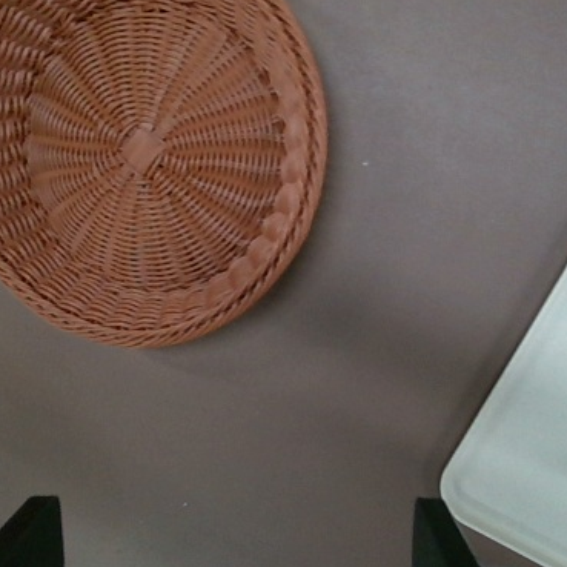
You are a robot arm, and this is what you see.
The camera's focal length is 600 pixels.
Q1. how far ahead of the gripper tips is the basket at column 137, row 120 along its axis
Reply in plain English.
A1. Still 32.2 cm.

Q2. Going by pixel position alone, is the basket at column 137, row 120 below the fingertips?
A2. No.

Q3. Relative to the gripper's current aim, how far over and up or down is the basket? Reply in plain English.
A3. 10.0 cm left and 14.9 cm up, roughly.

